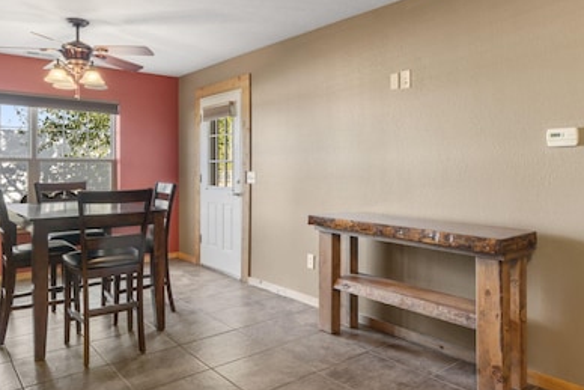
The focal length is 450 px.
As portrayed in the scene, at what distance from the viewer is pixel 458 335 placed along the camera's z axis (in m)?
2.96

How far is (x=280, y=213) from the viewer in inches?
173

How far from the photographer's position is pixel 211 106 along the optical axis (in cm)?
531

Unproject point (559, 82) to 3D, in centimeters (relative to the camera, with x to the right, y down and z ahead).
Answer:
(149, -63, 243)

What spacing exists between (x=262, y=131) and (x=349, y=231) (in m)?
1.91

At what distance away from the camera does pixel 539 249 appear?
2.56 meters

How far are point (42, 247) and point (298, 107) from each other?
7.72ft

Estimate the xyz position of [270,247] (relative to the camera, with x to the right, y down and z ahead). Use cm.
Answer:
(-22, 52, 453)

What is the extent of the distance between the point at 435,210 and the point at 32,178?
14.3ft

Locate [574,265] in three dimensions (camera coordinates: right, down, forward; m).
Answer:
(1.53, 0.38, 2.44)

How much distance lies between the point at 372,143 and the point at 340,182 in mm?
474

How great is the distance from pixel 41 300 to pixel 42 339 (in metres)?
0.24

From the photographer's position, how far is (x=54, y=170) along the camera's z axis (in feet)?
17.0

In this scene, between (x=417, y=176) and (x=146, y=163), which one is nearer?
(x=417, y=176)

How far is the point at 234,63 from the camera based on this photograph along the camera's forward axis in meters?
4.96

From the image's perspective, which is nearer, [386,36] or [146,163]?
[386,36]

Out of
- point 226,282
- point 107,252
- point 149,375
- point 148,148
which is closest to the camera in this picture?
point 149,375

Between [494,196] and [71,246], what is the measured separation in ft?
10.3

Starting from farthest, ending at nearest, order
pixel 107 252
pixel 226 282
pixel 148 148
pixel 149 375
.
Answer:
1. pixel 148 148
2. pixel 226 282
3. pixel 107 252
4. pixel 149 375

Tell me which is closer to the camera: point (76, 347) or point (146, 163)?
point (76, 347)

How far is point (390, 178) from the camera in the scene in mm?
3382

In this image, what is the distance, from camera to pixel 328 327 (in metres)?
3.36

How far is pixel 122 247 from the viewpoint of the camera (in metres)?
3.11
